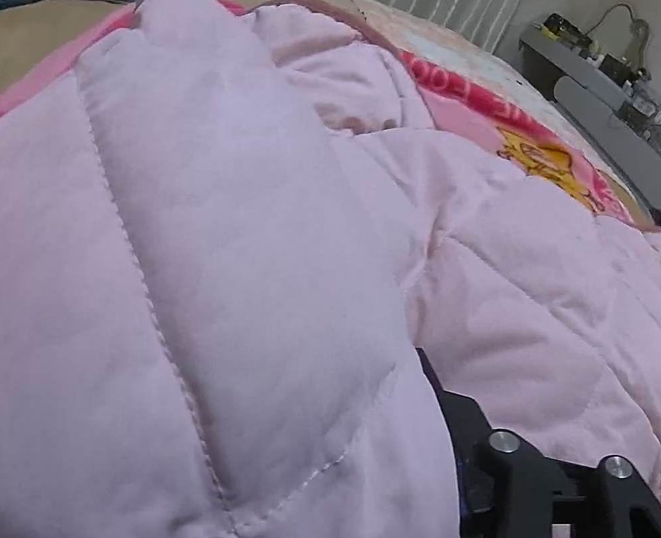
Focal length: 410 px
Prompt: What distance is point column 139, row 174 from the camera at?
Response: Roughly 0.070 meters.

Prompt: farther from camera: point column 514, row 386 or the pale pink quilted padded coat at column 188, row 267?
Response: Point column 514, row 386.

